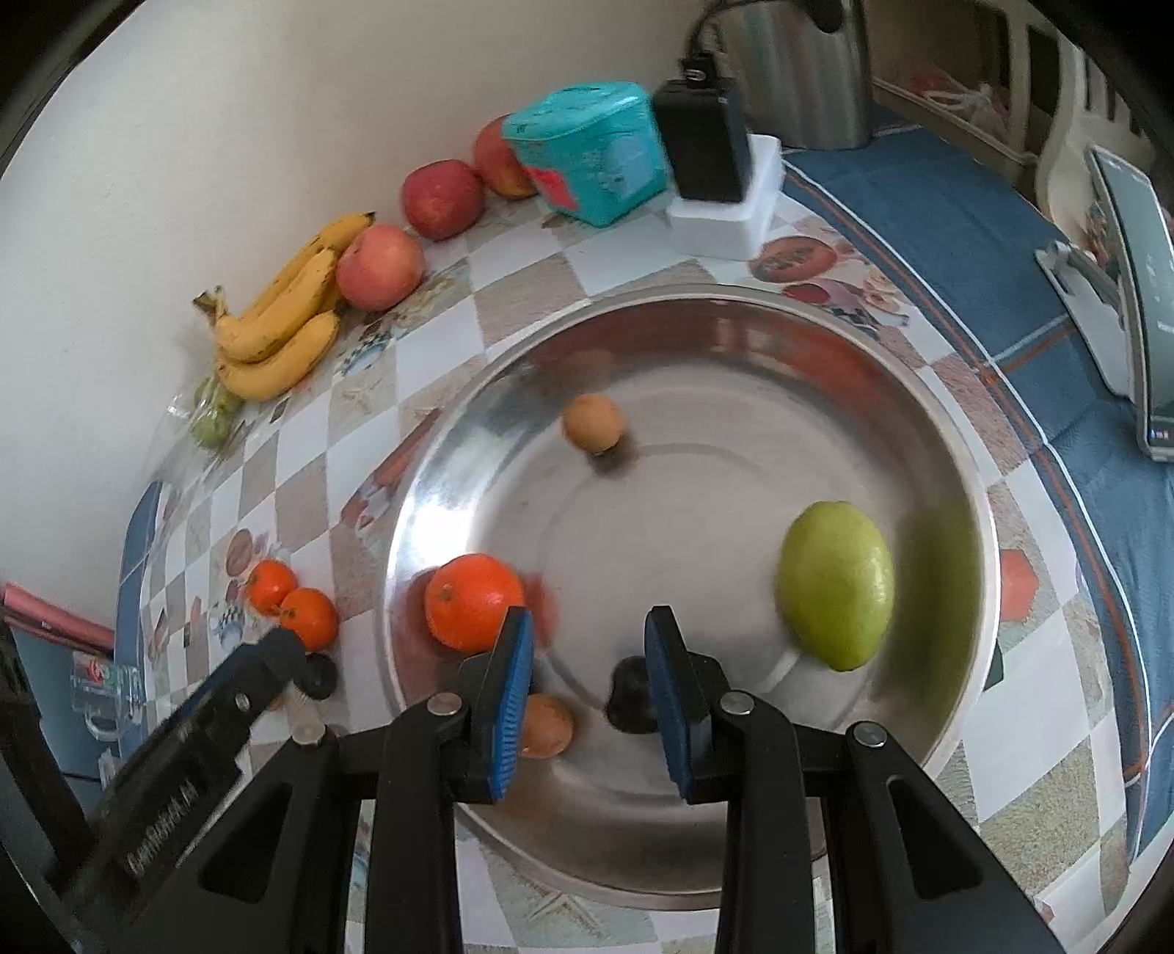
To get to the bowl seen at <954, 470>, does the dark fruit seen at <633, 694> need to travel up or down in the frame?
up
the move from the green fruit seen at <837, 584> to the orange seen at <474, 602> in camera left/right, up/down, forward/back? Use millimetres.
113 to the left, 13 down, 45 forward
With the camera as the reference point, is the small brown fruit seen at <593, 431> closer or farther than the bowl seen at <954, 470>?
farther
